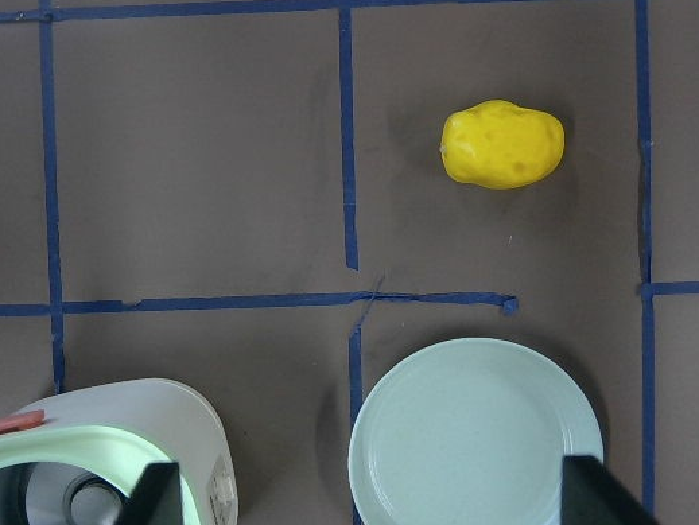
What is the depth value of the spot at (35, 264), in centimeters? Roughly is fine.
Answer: 50 centimetres
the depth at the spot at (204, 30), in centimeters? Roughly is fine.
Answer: 49 centimetres
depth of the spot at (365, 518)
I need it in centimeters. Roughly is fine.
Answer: 49 centimetres
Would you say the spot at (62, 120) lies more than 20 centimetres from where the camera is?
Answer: yes
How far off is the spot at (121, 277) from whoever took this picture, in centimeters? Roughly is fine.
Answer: 50 centimetres
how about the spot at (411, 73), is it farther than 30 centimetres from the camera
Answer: yes
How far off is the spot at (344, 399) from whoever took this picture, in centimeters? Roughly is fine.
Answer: 51 centimetres
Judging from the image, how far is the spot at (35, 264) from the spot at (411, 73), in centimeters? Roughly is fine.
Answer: 34 centimetres
